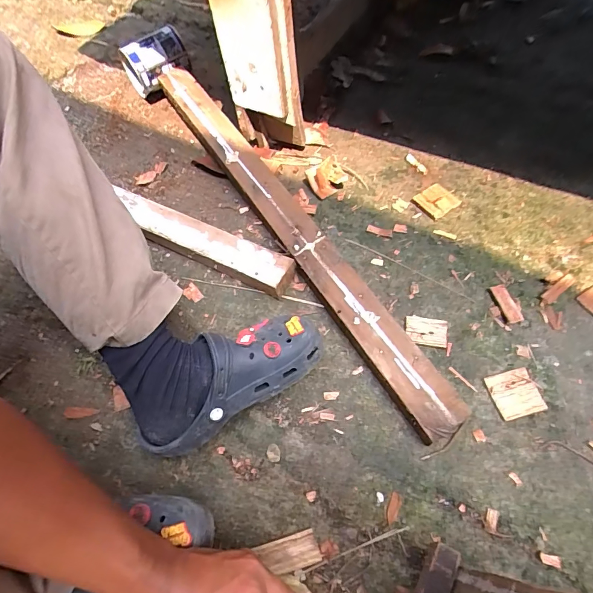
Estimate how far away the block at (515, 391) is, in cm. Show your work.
Edge pixels: (492, 401), (537, 387)
True size ≈ 6.3 cm
Size in pixels = √((537 - 492)² + (401 - 387)²) = 47 px
Focal length ≈ 380 px
Depth = focal length · true size / size in pixels = 380 · 6.3 / 47 = 50.9 cm
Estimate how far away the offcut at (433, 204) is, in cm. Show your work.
Edge pixels: (411, 200), (461, 202)
True size ≈ 8.7 cm
Size in pixels = √((461 - 411)² + (202 - 200)²) = 50 px
Depth = focal length · true size / size in pixels = 380 · 8.7 / 50 = 66.1 cm
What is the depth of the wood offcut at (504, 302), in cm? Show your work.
Edge pixels: (496, 285), (518, 323)
True size ≈ 6.5 cm
Size in pixels = √((518 - 496)² + (323 - 285)²) = 44 px
Depth = focal length · true size / size in pixels = 380 · 6.5 / 44 = 56.1 cm
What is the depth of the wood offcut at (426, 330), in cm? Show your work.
Edge pixels: (405, 328), (447, 334)
True size ≈ 6.3 cm
Size in pixels = √((447 - 405)² + (334 - 328)²) = 42 px
Depth = focal length · true size / size in pixels = 380 · 6.3 / 42 = 57.0 cm
